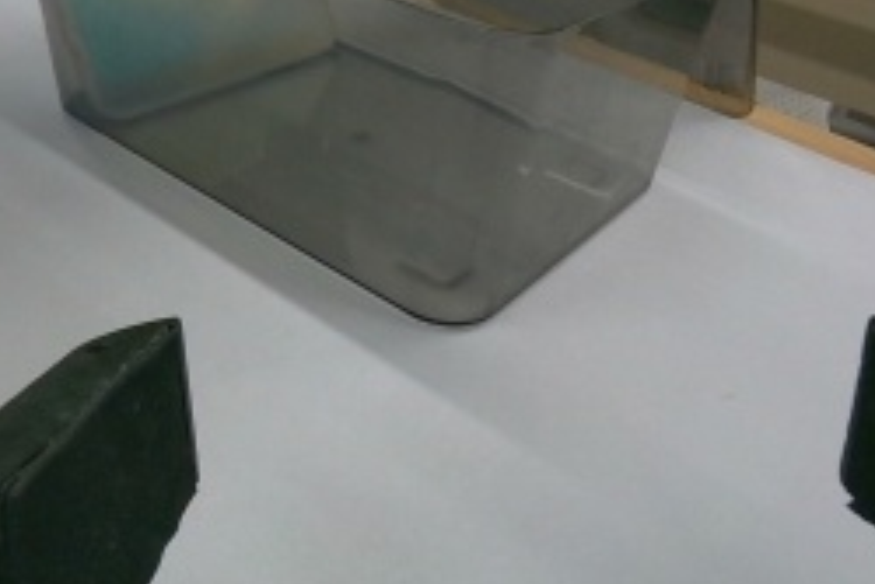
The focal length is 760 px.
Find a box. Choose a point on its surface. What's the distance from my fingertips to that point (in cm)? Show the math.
Where the fingertips would meet: pixel (513, 347), depth ~ 11.2 cm
Box: pixel (397, 57), depth ~ 20.4 cm
Ahead = object depth - fingertip depth = 20.4 - 11.2 = 9.2 cm
Right of the fingertips ~ -2.4 cm
Down from the fingertips ~ -7.2 cm
Total distance = sqrt(ahead**2 + right**2 + down**2) = sqrt(9.2**2 + (-2.4)**2 + (-7.2)**2) = 11.9 cm
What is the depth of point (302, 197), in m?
0.255
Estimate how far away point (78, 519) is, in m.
0.068
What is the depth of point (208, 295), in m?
0.246
